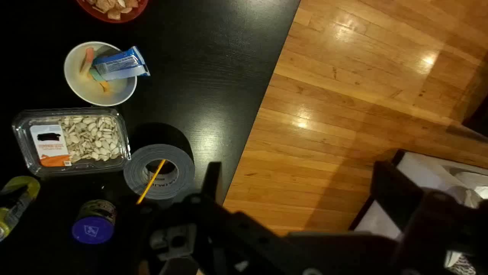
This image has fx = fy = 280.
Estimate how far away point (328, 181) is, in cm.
189.9
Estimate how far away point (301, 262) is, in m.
0.073
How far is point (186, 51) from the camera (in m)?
0.557
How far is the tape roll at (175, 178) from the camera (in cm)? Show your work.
Physical size: about 15.3 cm
Edge pixels: (123, 171), (194, 171)
Size in the image = 194 - 123 = 71 px
Distance from the camera = focal length * physical size / size in the image = 280 * 15.3 / 71 = 60.3 cm
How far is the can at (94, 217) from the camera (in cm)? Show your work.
Physical size: about 10.5 cm
Edge pixels: (90, 243), (98, 199)
Size in the image = sqrt((98 - 90)^2 + (243 - 199)^2) = 45 px
Distance from the camera = focal length * physical size / size in the image = 280 * 10.5 / 45 = 65.3 cm
